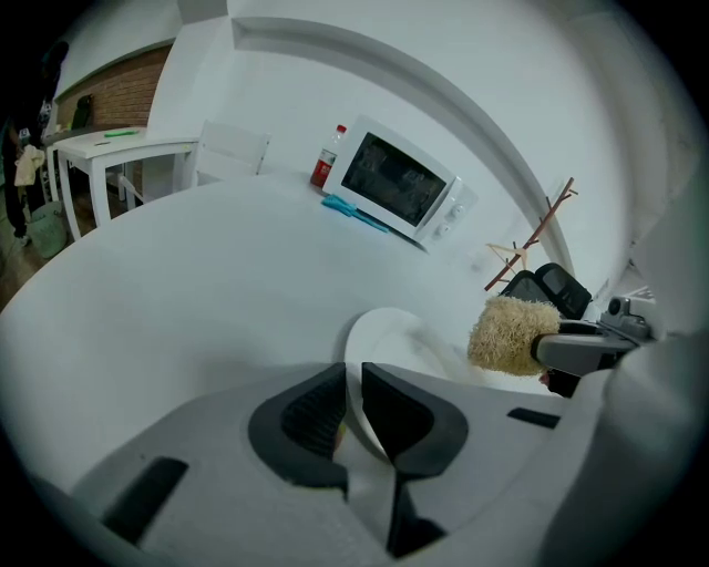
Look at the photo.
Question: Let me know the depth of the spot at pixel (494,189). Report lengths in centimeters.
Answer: 78.3

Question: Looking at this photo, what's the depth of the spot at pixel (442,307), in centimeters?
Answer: 28.6

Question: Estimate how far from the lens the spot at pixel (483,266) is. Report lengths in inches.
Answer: 43.4

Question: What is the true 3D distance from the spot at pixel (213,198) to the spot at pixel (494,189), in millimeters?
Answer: 1318

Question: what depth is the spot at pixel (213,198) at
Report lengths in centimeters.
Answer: 19.1

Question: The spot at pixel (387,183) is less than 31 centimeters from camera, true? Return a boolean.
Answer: False

